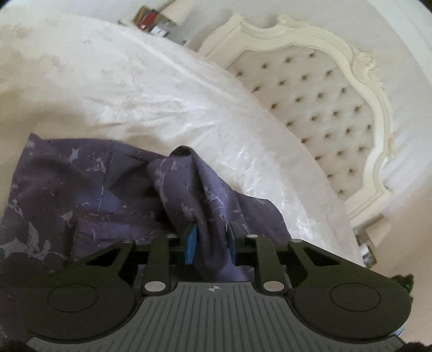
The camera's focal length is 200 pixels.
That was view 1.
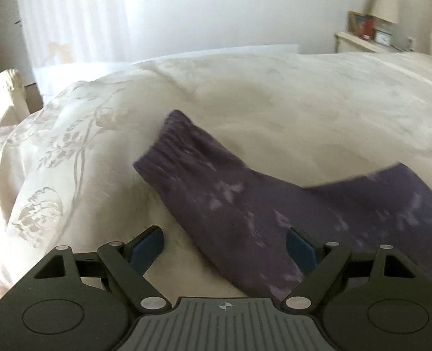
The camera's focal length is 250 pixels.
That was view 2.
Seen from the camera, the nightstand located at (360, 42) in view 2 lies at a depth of 112.2 cm.
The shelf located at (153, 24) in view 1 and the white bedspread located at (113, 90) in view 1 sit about 136.8 cm from each other.
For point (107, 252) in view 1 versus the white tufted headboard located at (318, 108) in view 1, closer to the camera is point (107, 252) in view 1.
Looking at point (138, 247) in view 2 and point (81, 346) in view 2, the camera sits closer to point (81, 346) in view 2.
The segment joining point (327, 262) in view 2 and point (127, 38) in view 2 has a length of 134.7 cm.
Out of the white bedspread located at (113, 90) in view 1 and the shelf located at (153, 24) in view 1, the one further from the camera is the shelf.
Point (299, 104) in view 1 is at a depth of 125.0 cm.
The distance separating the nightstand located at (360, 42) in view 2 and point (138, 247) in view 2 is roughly 156.8 cm.
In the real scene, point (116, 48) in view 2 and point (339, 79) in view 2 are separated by 114.4 cm, point to point.
